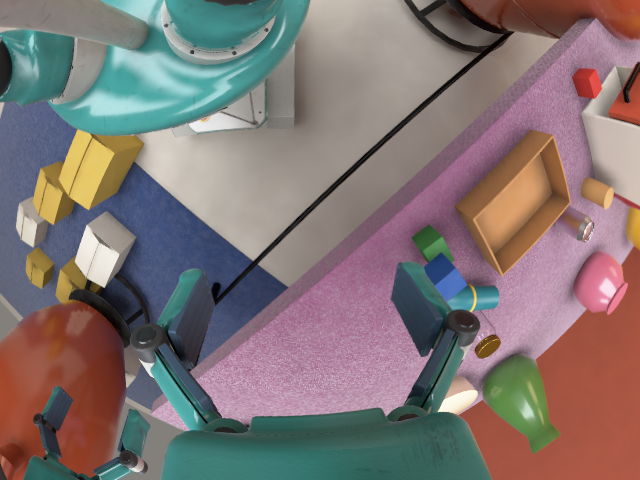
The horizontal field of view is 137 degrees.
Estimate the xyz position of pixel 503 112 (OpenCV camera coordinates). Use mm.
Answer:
(318, -221, 350)

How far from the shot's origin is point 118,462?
0.11m

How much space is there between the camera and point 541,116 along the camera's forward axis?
34.9 centimetres

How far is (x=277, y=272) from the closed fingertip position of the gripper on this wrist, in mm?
1308

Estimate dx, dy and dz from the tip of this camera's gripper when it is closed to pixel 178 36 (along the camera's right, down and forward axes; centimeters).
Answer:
(-16.2, -26.9, 9.0)

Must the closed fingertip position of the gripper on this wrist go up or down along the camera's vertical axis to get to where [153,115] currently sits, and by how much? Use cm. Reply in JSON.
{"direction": "up", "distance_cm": 21.3}

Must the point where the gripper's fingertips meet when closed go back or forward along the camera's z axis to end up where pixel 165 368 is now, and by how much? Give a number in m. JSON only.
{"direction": "back", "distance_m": 0.064}

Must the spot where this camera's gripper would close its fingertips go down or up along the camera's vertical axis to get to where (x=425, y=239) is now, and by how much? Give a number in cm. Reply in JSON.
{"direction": "up", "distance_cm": 2.4}

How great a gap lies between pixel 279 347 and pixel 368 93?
1.05 m

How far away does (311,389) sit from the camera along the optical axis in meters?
0.62

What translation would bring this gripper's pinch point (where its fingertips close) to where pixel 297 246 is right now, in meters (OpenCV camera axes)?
(-0.106, 0.010, 1.220)

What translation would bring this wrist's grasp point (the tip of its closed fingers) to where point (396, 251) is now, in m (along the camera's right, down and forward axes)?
(0.141, -0.003, 0.315)

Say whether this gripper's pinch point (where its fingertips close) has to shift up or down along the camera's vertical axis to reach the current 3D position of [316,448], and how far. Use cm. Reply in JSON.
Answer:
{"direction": "down", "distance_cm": 1.8}

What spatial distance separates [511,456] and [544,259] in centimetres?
189.8

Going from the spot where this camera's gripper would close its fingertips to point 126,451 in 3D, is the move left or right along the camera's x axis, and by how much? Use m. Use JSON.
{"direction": "left", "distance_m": 0.143}

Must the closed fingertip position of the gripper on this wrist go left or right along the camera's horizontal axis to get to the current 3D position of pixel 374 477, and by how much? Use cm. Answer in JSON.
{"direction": "right", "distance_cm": 1.9}

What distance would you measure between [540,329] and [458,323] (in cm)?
95.2

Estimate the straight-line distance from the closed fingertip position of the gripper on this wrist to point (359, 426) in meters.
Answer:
0.09

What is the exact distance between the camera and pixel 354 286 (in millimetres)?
474

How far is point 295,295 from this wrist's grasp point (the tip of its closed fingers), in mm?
367
